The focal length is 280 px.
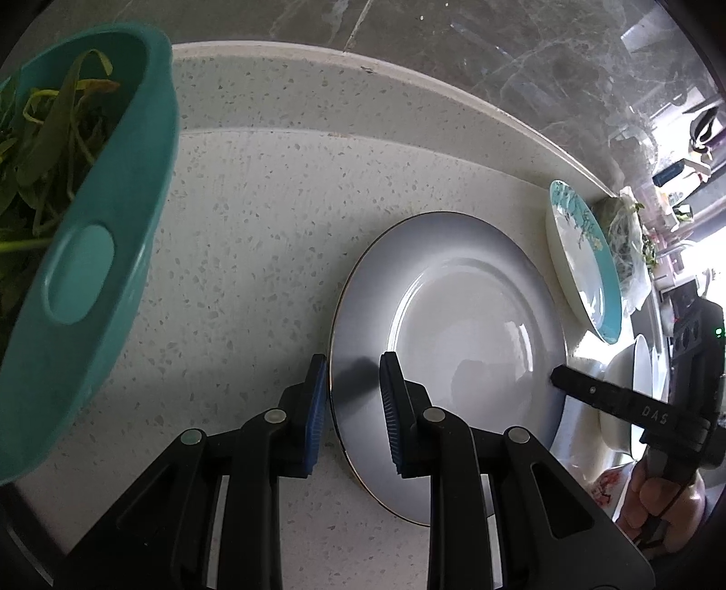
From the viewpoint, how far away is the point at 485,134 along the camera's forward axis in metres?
0.215

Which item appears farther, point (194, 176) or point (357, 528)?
point (194, 176)

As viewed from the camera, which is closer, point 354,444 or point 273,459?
point 273,459

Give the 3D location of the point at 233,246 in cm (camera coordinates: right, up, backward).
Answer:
(-6.7, 2.6, -14.3)

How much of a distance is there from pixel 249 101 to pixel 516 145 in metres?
0.260

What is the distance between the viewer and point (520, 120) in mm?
214

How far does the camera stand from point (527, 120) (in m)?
0.214

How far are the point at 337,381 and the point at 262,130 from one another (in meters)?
0.175

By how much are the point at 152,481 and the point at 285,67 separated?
0.670 ft

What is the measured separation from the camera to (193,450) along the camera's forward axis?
59mm

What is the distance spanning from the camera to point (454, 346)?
161mm

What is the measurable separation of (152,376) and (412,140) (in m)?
0.255

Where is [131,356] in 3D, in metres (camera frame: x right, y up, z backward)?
(-0.113, -0.032, -0.106)

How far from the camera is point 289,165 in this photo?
0.558 feet

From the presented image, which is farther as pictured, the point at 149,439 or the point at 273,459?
the point at 149,439

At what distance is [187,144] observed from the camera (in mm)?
145

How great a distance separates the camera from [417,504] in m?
0.118

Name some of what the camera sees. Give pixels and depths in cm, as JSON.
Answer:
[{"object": "grey plate", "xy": [449, 359], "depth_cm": 15.8}, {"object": "speckled counter", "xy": [254, 254], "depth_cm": 14.6}]
